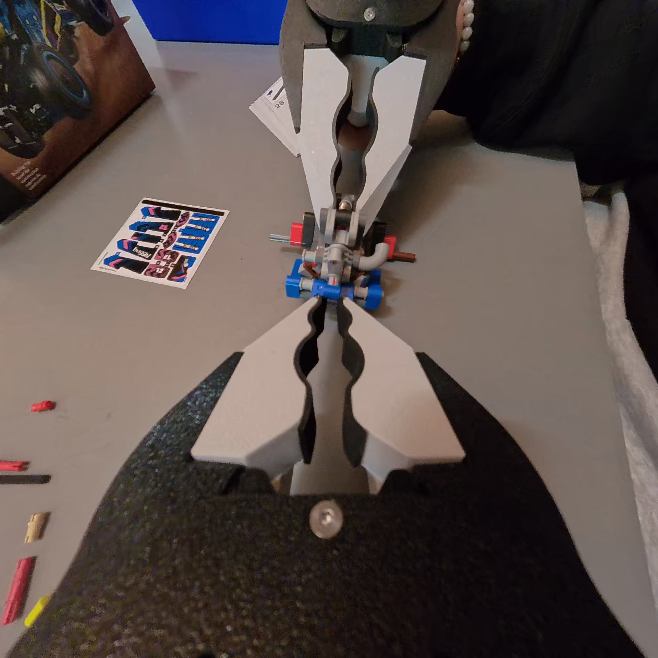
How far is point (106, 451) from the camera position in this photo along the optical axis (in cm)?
15.7

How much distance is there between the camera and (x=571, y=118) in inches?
8.22

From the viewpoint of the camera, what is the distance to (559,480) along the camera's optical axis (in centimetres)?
13.6

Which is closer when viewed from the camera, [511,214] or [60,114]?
[511,214]

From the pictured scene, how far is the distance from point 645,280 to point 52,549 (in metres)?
0.412

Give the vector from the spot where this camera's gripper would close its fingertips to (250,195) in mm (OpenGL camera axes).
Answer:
(-68, 100, -85)

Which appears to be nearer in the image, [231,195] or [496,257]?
[496,257]

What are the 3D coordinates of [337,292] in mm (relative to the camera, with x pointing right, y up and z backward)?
(4, 19, -145)

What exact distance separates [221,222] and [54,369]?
15.3cm

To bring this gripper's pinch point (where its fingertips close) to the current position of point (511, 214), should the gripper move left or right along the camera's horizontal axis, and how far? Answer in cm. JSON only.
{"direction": "right", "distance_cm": 13.8}

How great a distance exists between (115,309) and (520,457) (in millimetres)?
242

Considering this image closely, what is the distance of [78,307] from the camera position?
20.1cm

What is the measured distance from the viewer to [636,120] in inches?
8.06

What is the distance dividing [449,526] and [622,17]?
31.2 centimetres

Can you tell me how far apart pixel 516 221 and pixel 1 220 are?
1.391ft

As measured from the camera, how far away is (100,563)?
0.048 meters

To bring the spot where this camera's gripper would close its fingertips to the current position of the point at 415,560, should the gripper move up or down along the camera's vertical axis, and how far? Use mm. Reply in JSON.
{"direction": "down", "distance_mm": 52}

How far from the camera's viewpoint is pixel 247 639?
0.038 m

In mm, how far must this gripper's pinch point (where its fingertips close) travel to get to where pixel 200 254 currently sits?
125

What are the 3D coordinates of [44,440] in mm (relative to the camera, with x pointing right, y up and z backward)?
(-167, -66, -162)

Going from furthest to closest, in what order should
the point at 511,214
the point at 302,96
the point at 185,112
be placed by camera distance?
1. the point at 185,112
2. the point at 511,214
3. the point at 302,96

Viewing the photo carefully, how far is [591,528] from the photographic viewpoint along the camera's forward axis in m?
0.127

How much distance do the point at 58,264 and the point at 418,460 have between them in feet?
0.966

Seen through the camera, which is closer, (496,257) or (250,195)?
(496,257)

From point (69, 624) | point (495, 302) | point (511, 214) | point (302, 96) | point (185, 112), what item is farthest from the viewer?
point (185, 112)

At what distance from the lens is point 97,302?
7.93 inches

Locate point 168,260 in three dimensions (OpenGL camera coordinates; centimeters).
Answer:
(-12.4, 5.3, -21.3)
